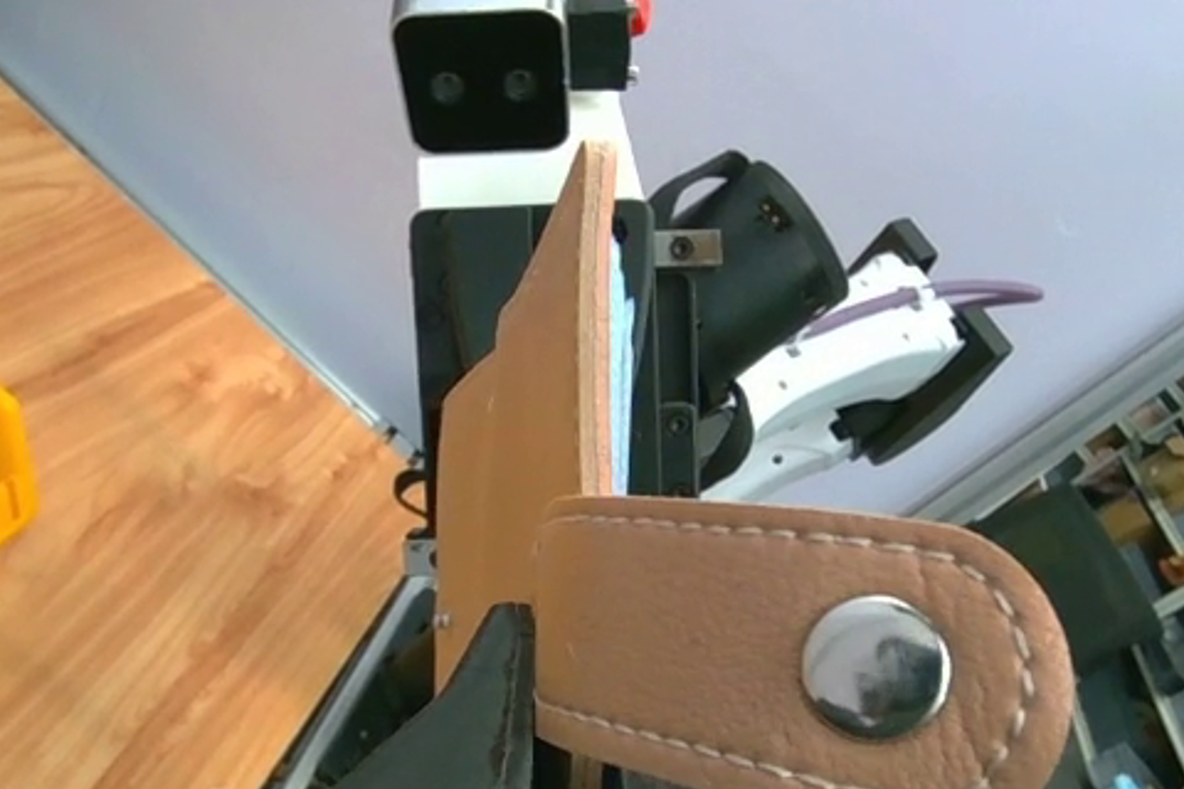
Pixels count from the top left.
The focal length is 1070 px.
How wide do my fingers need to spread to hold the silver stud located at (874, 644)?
1.1cm
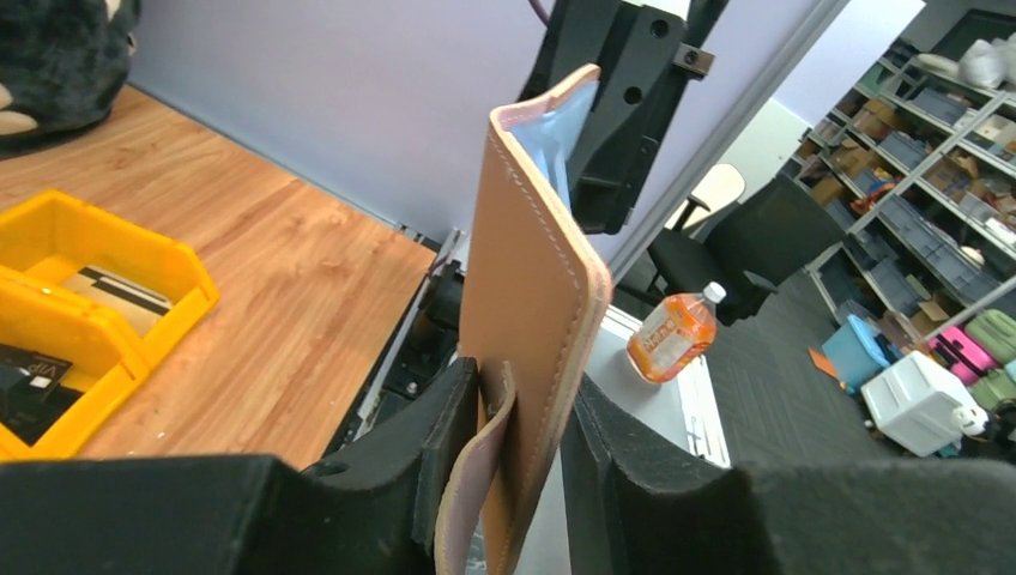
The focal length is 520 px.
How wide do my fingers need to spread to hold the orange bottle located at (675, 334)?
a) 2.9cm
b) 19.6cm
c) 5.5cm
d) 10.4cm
d)
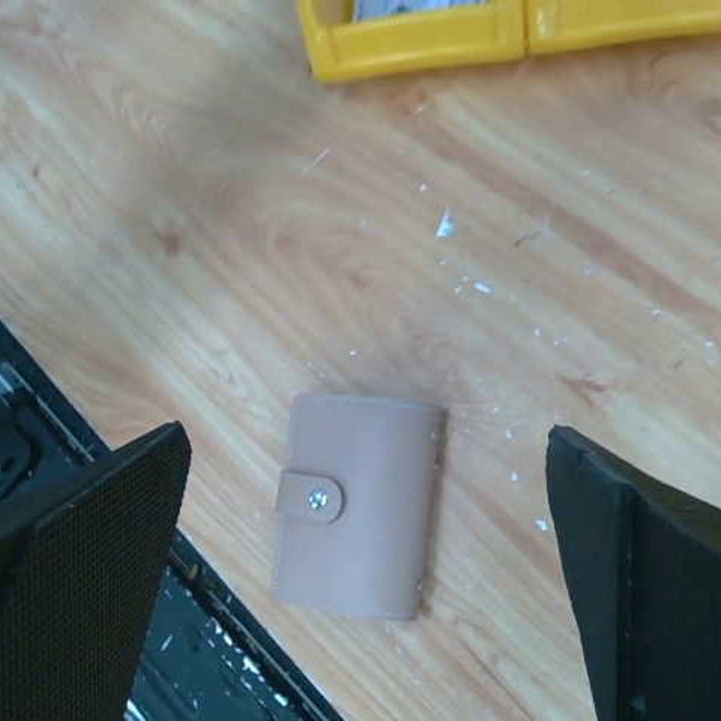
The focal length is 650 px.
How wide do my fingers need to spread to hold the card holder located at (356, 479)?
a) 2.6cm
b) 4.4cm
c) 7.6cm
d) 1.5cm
c)
